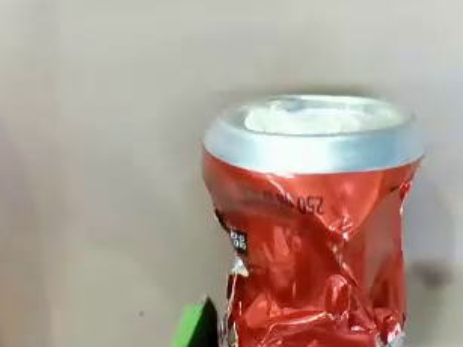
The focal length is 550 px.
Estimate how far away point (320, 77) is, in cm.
14.7
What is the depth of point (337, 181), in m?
0.106
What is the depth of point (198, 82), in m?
0.146
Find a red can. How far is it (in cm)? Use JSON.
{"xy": [306, 171], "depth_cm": 10.5}
